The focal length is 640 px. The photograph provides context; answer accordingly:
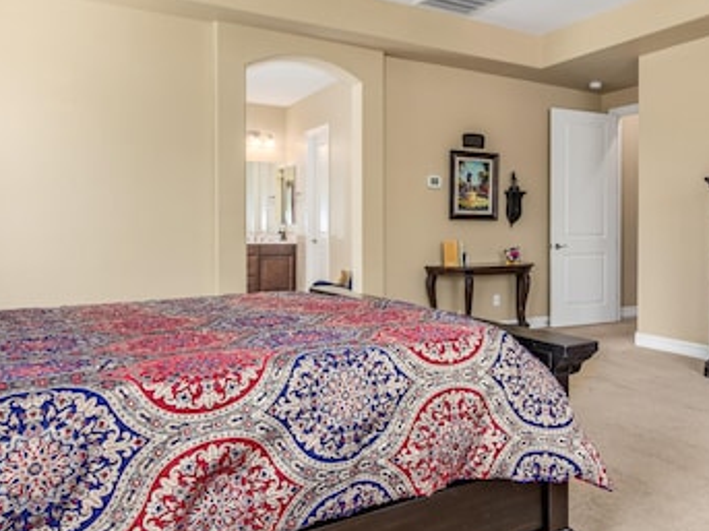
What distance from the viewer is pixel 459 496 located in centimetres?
173

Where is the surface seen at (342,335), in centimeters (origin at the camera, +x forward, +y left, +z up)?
(179, 2, -19)

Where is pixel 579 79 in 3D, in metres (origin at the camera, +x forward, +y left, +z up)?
(6.09, -2.27, 1.88)

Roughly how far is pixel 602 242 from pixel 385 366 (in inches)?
213

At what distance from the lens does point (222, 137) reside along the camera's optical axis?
484 centimetres

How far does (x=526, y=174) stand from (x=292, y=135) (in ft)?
10.9

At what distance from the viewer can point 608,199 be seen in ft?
20.9

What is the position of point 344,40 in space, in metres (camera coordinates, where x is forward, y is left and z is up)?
(5.06, 0.06, 1.77)

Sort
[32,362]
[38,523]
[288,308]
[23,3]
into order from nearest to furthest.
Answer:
[38,523] → [32,362] → [288,308] → [23,3]

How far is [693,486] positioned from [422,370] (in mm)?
1543

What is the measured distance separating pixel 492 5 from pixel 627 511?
3955 mm

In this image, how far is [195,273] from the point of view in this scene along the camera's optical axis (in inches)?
193

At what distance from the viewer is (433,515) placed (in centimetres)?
170

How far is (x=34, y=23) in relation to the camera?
14.5ft

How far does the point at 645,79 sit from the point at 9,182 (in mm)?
4776

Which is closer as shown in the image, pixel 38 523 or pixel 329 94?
pixel 38 523

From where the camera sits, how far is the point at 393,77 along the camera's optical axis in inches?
221

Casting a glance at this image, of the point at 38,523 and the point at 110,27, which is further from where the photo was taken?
the point at 110,27

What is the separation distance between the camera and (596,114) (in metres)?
6.27

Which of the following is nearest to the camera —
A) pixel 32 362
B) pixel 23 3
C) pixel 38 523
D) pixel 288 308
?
pixel 38 523

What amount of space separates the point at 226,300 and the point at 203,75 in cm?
258

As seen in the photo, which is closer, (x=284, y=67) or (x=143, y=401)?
(x=143, y=401)

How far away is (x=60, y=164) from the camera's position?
15.0 feet
